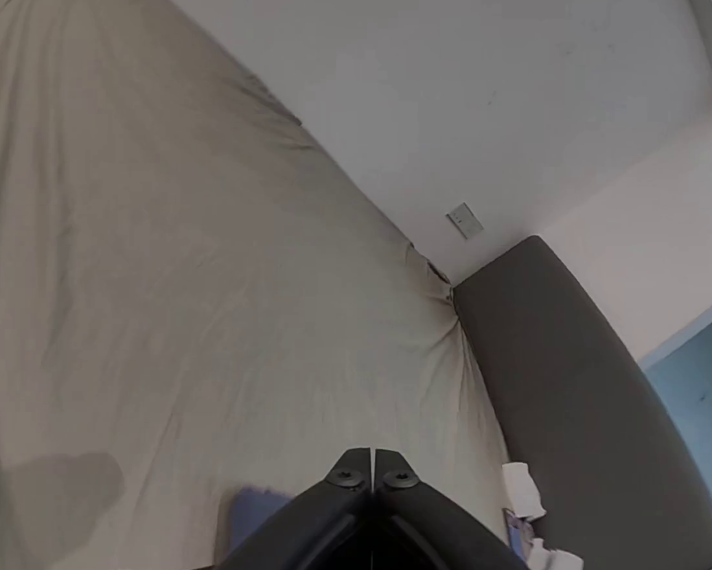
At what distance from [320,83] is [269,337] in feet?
3.52

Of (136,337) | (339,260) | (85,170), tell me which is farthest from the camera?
(339,260)

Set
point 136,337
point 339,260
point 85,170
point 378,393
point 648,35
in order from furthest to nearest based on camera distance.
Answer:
point 648,35 → point 339,260 → point 378,393 → point 85,170 → point 136,337

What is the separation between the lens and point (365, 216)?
1.27 metres

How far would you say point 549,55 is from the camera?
44.64 inches

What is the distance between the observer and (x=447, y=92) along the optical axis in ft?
4.08

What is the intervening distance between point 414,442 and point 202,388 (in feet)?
1.42

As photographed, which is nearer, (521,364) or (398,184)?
(521,364)

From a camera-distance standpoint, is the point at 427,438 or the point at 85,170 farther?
the point at 427,438

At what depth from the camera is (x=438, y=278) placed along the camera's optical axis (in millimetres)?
1703

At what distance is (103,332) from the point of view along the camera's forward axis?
0.30m

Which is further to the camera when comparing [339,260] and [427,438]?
[339,260]

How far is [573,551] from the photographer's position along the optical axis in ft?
2.26

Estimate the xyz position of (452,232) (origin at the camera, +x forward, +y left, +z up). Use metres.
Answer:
(1.603, -0.431, 0.238)

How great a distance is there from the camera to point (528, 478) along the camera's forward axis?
0.91 meters

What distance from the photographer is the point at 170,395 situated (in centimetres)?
32.8

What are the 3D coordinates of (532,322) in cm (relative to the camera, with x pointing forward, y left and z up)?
(127.7, -66.0, -14.0)

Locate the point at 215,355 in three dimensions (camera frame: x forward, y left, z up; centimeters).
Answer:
(40.8, 16.5, -8.2)

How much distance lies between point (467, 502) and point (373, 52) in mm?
1391

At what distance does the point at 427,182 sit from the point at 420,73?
448 millimetres

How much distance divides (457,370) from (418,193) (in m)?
0.76

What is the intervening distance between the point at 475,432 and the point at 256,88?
51.06 inches

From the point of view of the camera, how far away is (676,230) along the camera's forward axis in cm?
107.1
